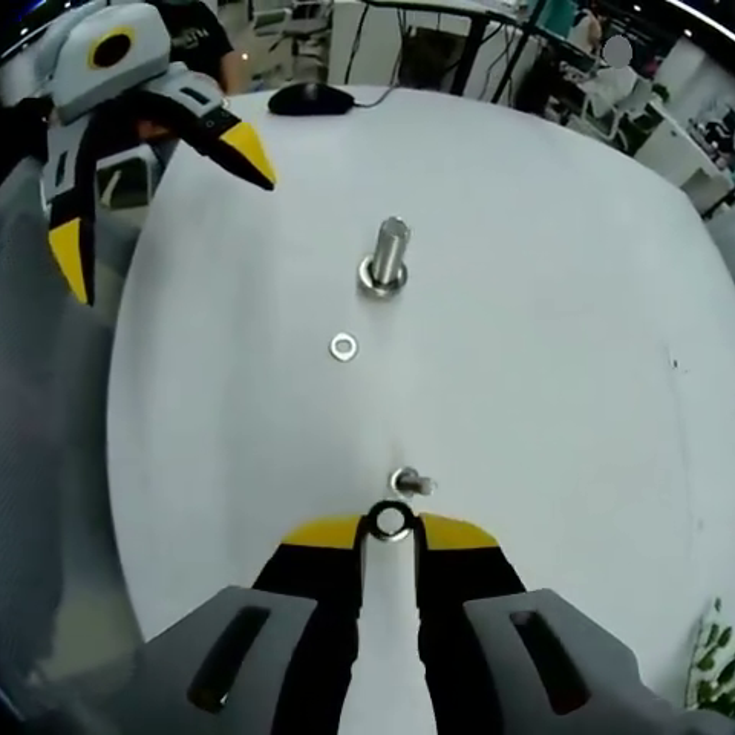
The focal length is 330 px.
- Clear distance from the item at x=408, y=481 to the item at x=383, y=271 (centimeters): 12
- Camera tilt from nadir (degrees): 18
